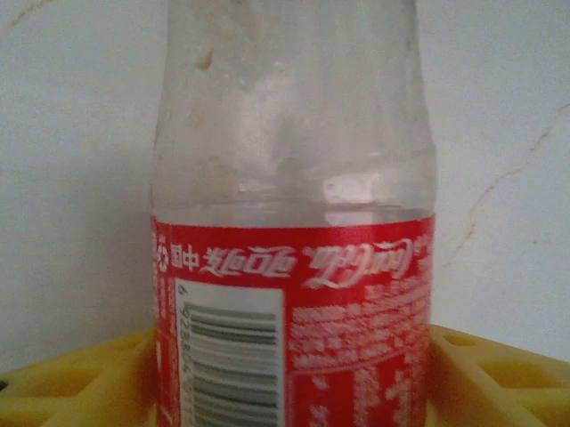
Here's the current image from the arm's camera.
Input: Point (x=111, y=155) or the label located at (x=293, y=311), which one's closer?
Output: The label located at (x=293, y=311).
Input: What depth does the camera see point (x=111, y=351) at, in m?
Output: 0.076 meters.
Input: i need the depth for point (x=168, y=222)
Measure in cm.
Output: 6.3 centimeters.
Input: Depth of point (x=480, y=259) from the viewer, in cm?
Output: 15.3 centimeters.
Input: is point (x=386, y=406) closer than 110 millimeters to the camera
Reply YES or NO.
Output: YES.
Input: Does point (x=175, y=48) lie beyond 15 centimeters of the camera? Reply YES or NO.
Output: NO.
